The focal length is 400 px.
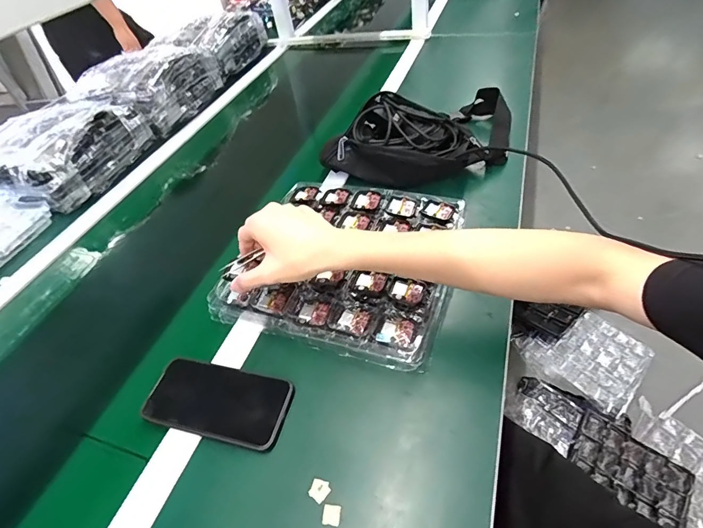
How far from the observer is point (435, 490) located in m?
0.365

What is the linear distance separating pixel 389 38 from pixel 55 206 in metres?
0.975

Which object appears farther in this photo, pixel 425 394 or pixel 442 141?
pixel 442 141

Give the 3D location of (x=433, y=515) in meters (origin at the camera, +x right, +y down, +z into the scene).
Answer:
(0.073, 0.223, 0.353)

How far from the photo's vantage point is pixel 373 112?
0.686 m

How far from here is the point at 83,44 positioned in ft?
5.673

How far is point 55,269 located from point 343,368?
0.685m

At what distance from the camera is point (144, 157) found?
36.89 inches

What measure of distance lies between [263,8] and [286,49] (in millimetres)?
314

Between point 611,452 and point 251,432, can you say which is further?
point 611,452

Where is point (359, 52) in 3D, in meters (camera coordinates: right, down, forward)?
(0.025, -0.676, 1.270)

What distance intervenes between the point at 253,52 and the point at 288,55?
5.58 inches

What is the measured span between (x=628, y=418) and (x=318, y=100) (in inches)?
55.02

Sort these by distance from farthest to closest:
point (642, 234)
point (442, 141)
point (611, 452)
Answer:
point (642, 234), point (611, 452), point (442, 141)

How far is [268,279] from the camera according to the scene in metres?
0.447

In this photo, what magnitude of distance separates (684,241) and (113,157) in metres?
1.824

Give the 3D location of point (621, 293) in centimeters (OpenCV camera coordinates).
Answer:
(23.8, 2.6, 35.0)

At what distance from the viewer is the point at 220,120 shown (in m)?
1.115

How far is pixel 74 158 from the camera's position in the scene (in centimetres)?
76.6

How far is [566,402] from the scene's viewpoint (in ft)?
3.493

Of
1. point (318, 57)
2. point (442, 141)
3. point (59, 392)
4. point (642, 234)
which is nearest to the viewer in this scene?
point (442, 141)

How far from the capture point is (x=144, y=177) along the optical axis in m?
0.927
